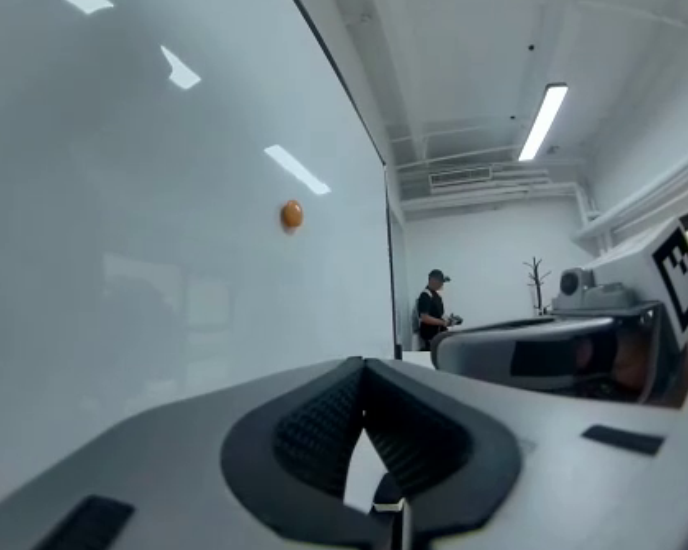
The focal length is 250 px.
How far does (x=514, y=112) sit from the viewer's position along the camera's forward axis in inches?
88.74

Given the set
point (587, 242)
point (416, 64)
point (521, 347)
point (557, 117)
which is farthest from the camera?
point (587, 242)

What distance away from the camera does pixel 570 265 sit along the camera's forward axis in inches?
115.28

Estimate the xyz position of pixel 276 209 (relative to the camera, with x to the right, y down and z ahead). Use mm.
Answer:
(-69, -65, 241)

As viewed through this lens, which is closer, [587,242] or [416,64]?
[416,64]

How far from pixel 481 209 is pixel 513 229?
59.8 cm

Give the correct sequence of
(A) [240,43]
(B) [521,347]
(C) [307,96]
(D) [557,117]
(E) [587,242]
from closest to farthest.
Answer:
(B) [521,347] < (A) [240,43] < (C) [307,96] < (D) [557,117] < (E) [587,242]

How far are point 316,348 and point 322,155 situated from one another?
10.68 inches

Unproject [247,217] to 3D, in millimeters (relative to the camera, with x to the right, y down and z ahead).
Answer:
(-84, -48, 203)

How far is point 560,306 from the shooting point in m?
0.161

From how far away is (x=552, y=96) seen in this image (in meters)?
1.331

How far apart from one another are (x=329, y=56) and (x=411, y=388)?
540mm

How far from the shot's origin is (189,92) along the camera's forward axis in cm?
13.6

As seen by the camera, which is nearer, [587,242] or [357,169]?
[357,169]

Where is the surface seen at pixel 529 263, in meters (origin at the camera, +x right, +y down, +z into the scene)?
(2.792, -0.096, 3.185)

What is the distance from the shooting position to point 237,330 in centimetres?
19.0

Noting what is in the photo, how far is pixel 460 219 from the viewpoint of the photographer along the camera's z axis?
12.180ft

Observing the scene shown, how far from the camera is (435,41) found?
1554 millimetres

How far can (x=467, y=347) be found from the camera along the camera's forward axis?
4.93 inches

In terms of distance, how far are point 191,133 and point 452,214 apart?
4201mm

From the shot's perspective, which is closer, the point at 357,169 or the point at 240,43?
the point at 240,43

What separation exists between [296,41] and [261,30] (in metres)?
0.092

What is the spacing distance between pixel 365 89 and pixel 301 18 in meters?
2.379
